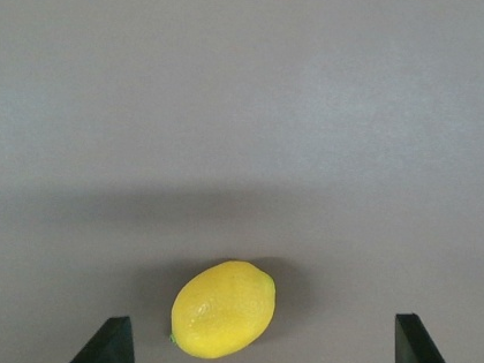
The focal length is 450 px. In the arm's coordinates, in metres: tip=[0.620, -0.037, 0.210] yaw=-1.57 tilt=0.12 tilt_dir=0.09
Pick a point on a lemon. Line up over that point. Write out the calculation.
Lemon: pixel (222, 309)
Spot straight below the gripper: (282, 231)
Gap right in the image ≈ -0.041 m
Gap up in the image ≈ -0.047 m
Image right, in the arm's axes = (cos(yaw), sin(yaw)) = (cos(-1.57), sin(-1.57)) = (0.001, -1.000)
Image up, in the arm's axes = (-sin(yaw), cos(yaw)) = (1.000, 0.001)
Move = gap right × image right + gap up × image up = -0.041 × (0.001, -1.000) + (-0.047) × (1.000, 0.001) = (-0.047, 0.041) m
Goal = tip + move = (0.620, -0.037) + (-0.047, 0.041) = (0.573, 0.004) m
Length of the move = √((-0.047)² + 0.041²) = 0.062 m
Lined up to begin with (within 0.02 m)? 0.062 ≥ 0.02, so no
